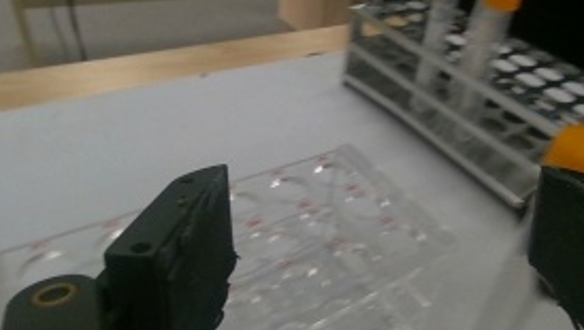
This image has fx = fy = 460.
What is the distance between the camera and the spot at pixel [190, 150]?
approximately 13.3 in
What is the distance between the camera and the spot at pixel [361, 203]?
approximately 7.9 in
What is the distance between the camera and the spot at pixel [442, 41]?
approximately 13.3 in
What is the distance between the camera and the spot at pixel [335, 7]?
approximately 71.5 in
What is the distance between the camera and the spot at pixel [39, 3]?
approximately 54.4 in
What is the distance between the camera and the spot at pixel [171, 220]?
approximately 3.1 in
